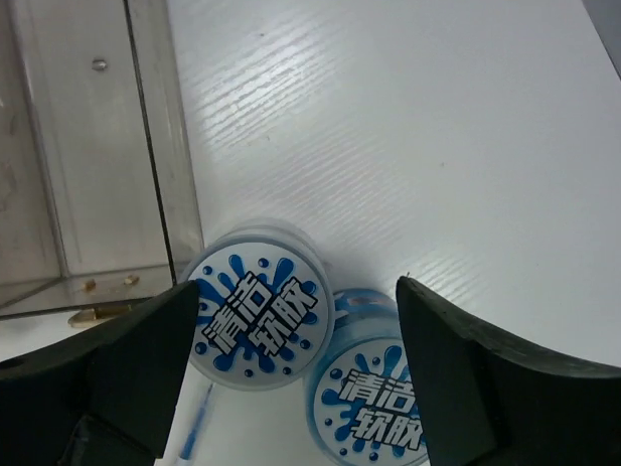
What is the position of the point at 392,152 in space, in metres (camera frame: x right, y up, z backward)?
(0.044, 0.044, -0.217)

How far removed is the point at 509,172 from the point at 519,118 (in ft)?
0.098

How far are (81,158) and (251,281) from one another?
0.128m

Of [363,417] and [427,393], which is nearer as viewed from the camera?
[427,393]

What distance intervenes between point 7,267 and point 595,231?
33.2 cm

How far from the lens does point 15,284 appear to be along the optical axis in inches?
8.55

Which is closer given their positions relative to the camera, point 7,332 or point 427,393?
point 427,393

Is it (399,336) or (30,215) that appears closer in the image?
(399,336)

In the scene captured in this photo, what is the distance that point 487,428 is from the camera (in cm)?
7.5

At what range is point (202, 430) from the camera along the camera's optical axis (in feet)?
0.763

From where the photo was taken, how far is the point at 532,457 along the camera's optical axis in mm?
62

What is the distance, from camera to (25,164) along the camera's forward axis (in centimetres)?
20.6

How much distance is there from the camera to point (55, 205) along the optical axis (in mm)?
212

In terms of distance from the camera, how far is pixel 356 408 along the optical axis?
0.162 meters

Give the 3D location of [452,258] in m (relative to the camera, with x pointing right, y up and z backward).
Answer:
(0.081, -0.014, -0.226)

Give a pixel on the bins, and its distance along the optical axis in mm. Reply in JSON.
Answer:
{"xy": [178, 194], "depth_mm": 213}

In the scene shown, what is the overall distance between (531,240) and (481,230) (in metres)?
0.031

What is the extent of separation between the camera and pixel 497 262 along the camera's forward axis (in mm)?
228

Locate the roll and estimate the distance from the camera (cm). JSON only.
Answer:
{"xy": [259, 320], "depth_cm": 15.4}
